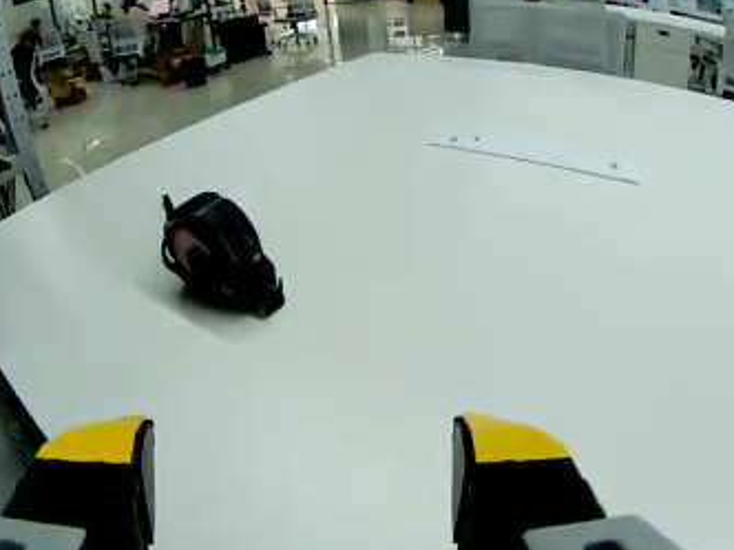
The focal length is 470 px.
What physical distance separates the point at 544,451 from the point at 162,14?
18.293 feet

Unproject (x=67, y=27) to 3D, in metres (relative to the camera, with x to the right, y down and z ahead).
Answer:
(-3.455, -2.800, 4.062)

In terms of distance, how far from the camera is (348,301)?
37.7 centimetres

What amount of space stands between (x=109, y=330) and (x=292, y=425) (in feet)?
0.614

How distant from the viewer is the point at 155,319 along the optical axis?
14.28 inches

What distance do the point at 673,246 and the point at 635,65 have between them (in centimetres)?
291.6

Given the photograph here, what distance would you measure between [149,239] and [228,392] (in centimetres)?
24.7

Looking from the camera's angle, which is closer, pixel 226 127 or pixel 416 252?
pixel 416 252

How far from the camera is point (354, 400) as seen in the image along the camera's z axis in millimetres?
297

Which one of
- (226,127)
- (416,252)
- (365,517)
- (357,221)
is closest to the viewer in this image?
(365,517)

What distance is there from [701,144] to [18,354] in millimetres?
926

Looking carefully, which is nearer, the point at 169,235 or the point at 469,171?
the point at 169,235

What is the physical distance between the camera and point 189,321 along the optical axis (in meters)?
0.361

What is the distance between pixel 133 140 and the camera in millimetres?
2833

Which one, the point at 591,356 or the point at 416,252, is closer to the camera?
the point at 591,356

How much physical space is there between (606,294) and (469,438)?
1.036 feet

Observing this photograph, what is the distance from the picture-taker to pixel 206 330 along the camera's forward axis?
13.93 inches

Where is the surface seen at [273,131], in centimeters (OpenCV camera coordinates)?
(-14.9, -23.0, 71.6)

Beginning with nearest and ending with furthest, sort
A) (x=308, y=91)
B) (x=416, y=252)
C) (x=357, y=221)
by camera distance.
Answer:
1. (x=416, y=252)
2. (x=357, y=221)
3. (x=308, y=91)

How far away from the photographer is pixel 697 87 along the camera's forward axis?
271.6 centimetres

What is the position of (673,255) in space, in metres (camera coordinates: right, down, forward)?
(0.301, -0.007, 0.389)

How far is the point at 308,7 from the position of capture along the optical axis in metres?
4.767

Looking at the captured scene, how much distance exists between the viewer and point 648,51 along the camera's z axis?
8.005 ft
